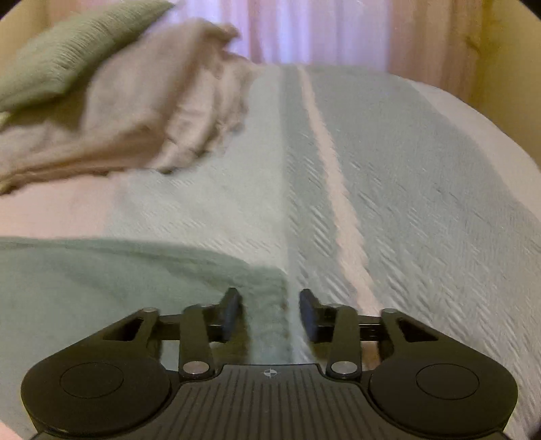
Give me the depth of the point at [184, 325].
A: 117 mm B: 79 mm
B
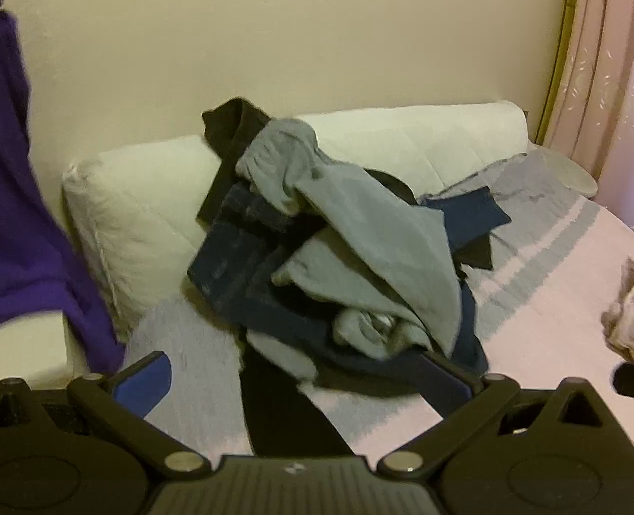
Give me the depth of the pants at [339, 258].
A: 543 mm B: 1163 mm C: 2490 mm
A
